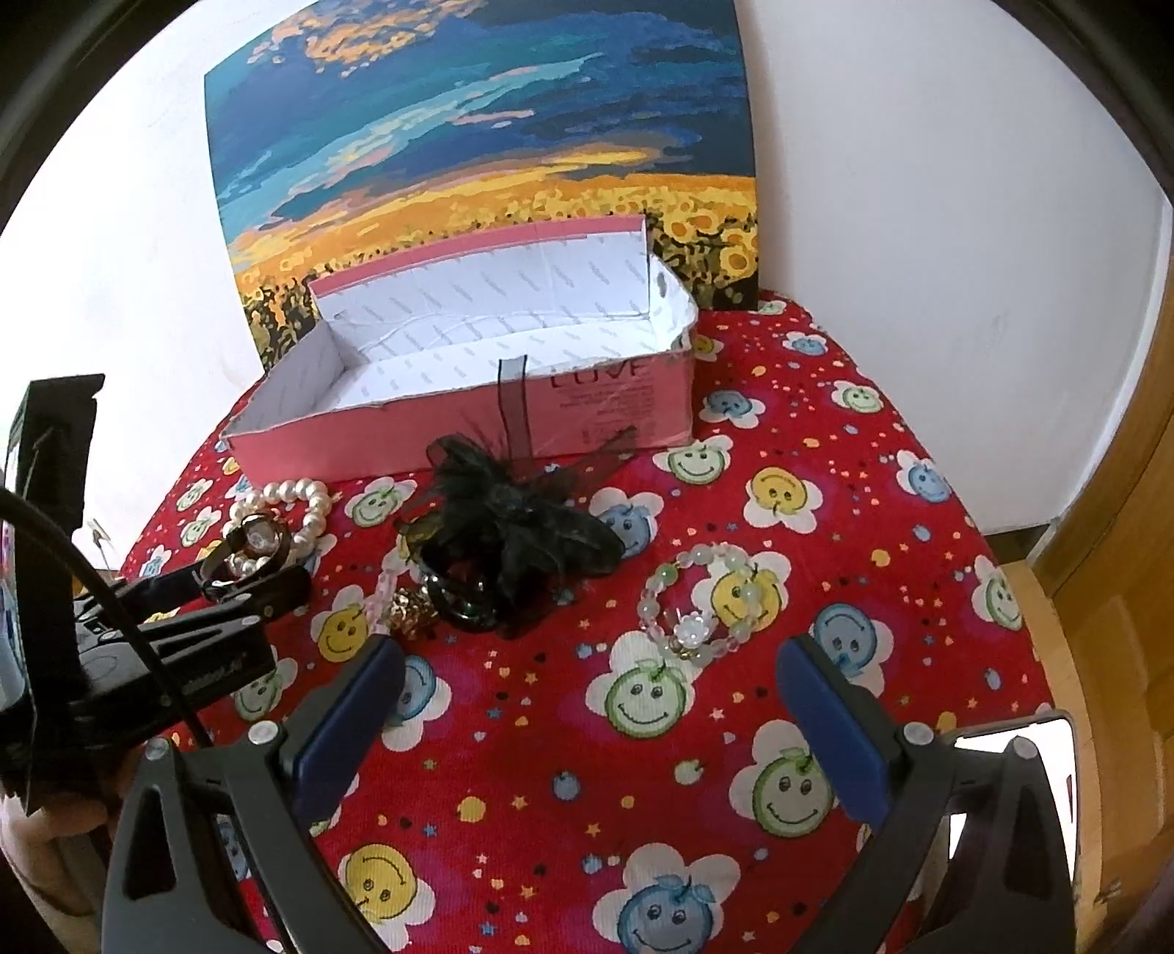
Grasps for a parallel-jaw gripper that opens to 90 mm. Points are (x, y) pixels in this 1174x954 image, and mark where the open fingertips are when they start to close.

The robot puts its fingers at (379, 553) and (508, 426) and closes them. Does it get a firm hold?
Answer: No

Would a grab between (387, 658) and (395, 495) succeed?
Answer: No

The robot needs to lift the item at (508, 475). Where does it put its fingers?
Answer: [[418, 644], [540, 472]]

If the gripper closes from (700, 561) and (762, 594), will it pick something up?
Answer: No

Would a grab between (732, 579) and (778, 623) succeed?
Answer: No

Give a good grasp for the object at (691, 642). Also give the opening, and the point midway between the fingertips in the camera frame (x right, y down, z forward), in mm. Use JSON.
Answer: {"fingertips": [[668, 608], [721, 669]], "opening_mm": 29, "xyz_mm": [35, 44, 144]}

